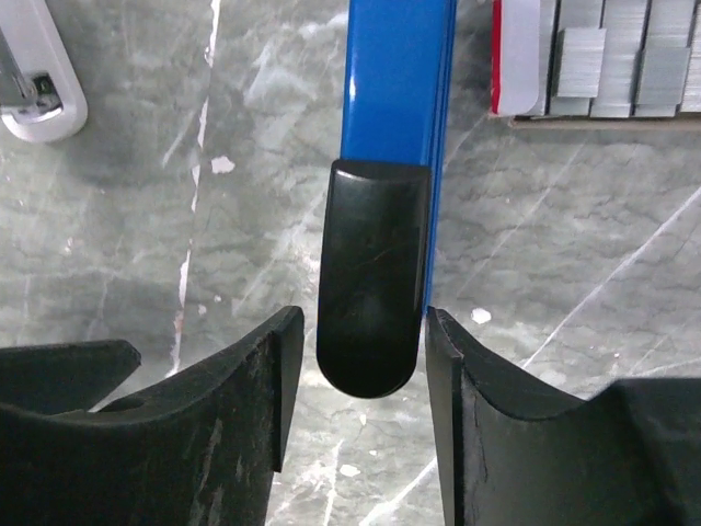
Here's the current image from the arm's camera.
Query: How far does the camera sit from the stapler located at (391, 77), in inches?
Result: 4.8 inches.
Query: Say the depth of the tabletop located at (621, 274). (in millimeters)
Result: 168 millimeters.
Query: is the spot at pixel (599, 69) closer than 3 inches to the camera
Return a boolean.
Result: False
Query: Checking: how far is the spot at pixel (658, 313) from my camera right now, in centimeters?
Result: 17.0 centimeters.
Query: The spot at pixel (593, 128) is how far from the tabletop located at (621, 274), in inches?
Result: 2.2 inches.
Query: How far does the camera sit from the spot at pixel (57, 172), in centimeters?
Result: 18.8 centimeters.
